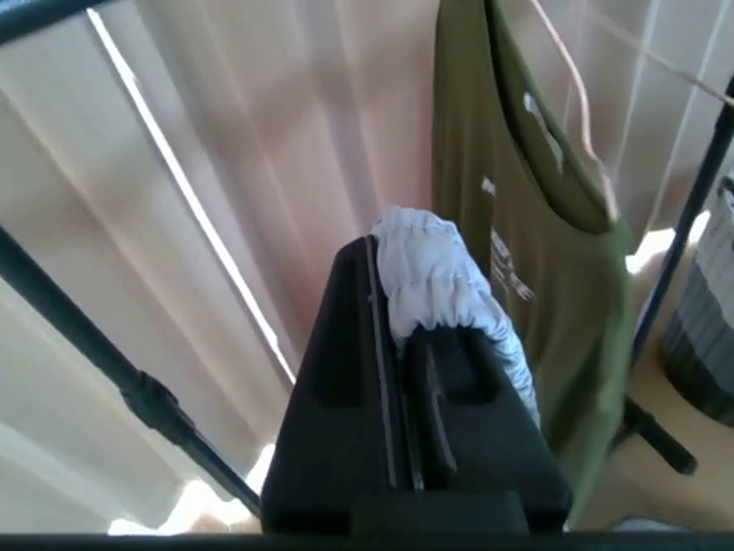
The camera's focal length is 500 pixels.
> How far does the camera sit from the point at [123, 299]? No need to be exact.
61 centimeters from the camera.
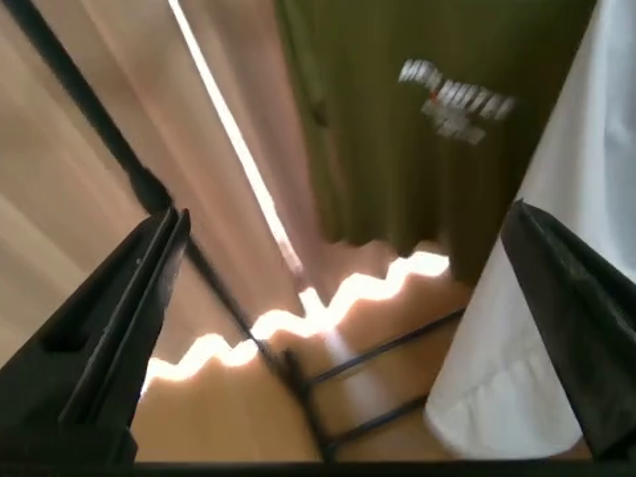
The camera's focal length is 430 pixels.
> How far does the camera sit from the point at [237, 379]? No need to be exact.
117 centimeters from the camera.
